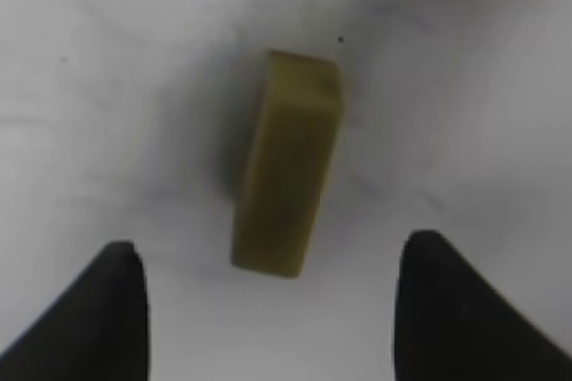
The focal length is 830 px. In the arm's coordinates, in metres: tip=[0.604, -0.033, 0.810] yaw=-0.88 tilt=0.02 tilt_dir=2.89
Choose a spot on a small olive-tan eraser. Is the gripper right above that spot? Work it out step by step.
Small olive-tan eraser: at (285, 163)
Where the gripper would land: (276, 231)
Offset right in the picture: about 0.002 m
Offset up in the picture: about 0.012 m
Picture right, in the arm's axes = (cos(yaw), sin(yaw)) = (cos(-0.88), sin(-0.88)) = (0.637, -0.771)
Picture up, in the arm's axes = (-sin(yaw), cos(yaw)) = (0.771, 0.637)
Move = offset right * picture right + offset up * picture up = 0.002 * (0.637, -0.771) + 0.012 * (0.771, 0.637) = (0.011, 0.006) m
Target = tip + move = (0.604, -0.033) + (0.011, 0.006) = (0.615, -0.027) m
Length of the move = sqrt(0.011^2 + 0.006^2) = 0.013 m
Lined up (within 0.02 m)? 0.013 < 0.02, so yes
